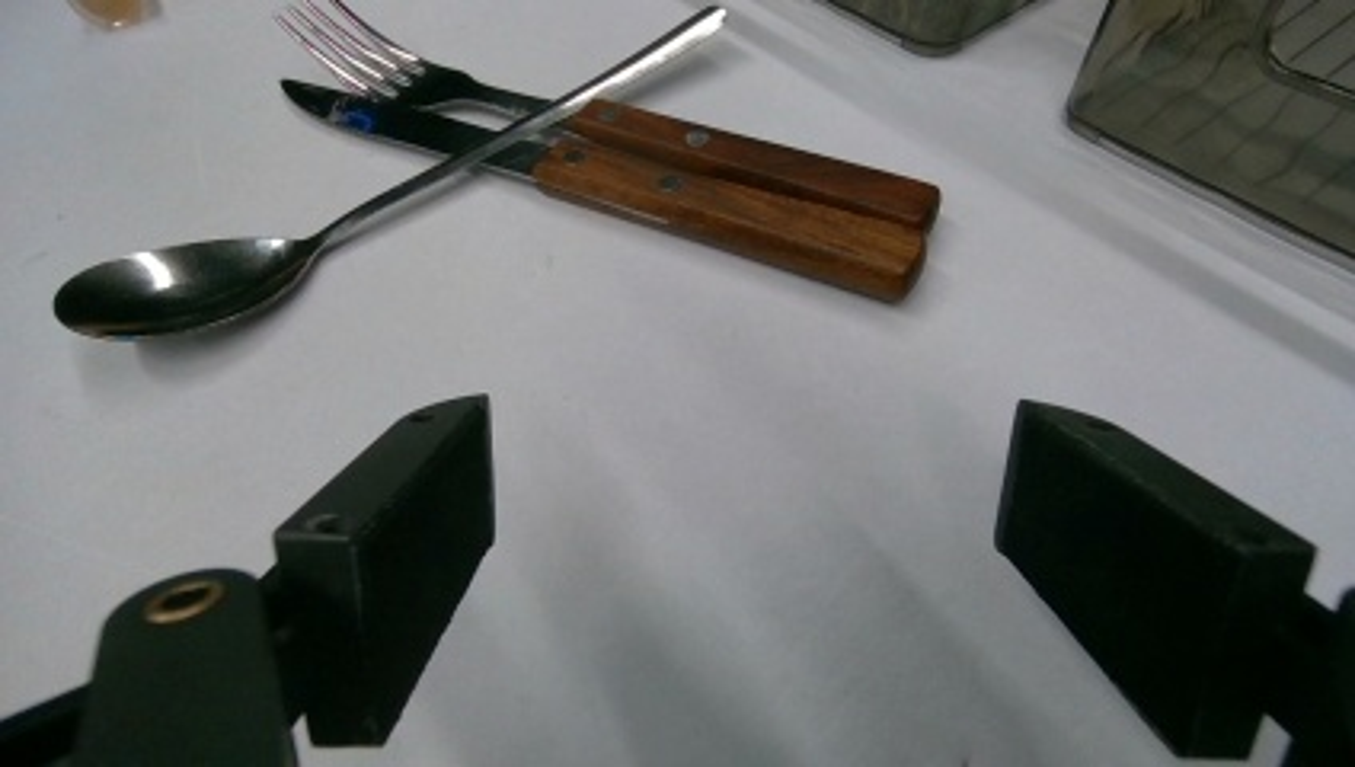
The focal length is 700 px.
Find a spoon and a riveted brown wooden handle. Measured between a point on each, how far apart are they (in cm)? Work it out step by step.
Spoon: pixel (177, 289), depth ≈ 15.9 cm
Riveted brown wooden handle: pixel (695, 148), depth ≈ 17.2 cm
Difference across the image ≈ 12.5 cm
Depth difference = 17.2 - 15.9 = 1.3 cm
Total distance = sqrt(difference across the image^2 + depth difference^2) = sqrt(12.5^2 + 1.3^2) = 12.6 cm
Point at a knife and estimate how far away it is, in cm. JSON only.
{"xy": [858, 250], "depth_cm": 14.9}
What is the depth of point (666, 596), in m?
0.12
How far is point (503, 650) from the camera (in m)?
0.12
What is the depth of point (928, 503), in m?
0.12
